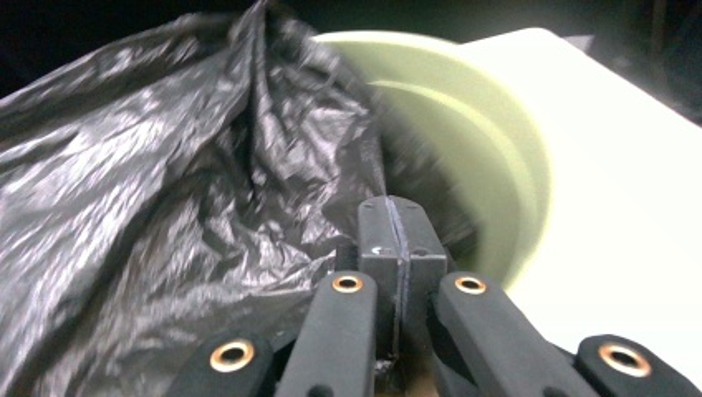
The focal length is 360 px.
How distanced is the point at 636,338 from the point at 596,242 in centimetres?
8.8

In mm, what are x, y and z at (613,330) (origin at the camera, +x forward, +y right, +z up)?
(281, 207, -104)

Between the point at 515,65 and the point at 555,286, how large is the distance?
363 millimetres

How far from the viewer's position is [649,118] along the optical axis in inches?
17.03

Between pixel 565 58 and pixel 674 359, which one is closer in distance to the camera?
pixel 674 359

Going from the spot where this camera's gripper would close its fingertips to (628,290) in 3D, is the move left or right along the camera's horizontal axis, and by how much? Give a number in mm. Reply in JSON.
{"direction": "right", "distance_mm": 225}

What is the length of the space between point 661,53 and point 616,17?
7.97 inches

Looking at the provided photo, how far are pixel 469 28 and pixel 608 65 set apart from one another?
26.75 inches

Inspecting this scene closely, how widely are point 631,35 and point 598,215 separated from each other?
139.6 cm

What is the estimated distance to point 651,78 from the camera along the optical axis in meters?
1.345

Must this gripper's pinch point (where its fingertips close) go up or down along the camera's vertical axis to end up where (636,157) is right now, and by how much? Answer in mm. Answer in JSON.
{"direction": "up", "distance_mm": 51}

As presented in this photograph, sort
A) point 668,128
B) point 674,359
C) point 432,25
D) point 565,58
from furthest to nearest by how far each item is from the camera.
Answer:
point 432,25
point 565,58
point 668,128
point 674,359

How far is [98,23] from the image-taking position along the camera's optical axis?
3.160 feet

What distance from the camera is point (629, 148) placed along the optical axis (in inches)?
15.91

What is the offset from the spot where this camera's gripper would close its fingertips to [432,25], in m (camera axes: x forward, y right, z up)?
(1.018, 0.251, 0.552)

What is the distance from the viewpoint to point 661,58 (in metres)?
1.288

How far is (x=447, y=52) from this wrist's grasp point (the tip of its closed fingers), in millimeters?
155

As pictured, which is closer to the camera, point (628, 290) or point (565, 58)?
point (628, 290)

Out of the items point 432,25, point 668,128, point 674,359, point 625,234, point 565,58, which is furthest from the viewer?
point 432,25

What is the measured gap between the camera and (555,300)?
11.84 inches

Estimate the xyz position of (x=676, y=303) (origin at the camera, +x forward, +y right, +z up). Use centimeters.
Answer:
(28.9, 26.3, -8.5)

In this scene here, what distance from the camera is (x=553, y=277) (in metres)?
0.313

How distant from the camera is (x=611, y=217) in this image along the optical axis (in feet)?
1.138

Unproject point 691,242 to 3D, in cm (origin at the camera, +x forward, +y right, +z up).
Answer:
(32.2, 30.7, -4.0)

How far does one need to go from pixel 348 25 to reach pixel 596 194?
0.887m

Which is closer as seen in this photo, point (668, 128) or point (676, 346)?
point (676, 346)

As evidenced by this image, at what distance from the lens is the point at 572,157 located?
1.320 feet
